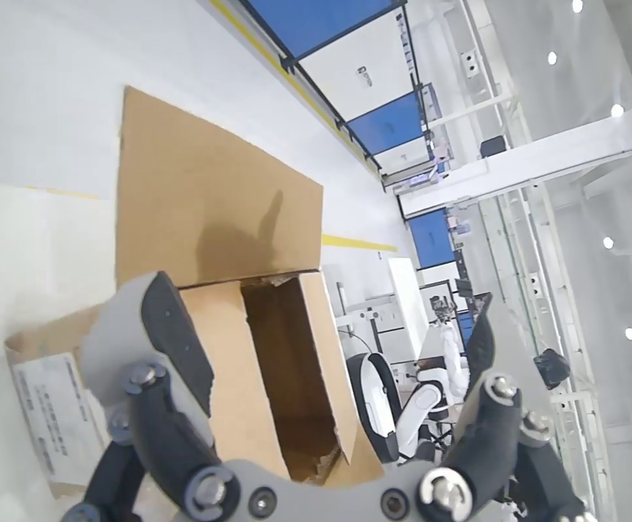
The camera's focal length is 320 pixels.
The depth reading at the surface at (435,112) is 5.5 metres.
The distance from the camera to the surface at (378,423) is 2.0 metres.
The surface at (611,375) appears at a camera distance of 5.2 metres.
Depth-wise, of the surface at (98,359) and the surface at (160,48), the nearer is the surface at (98,359).
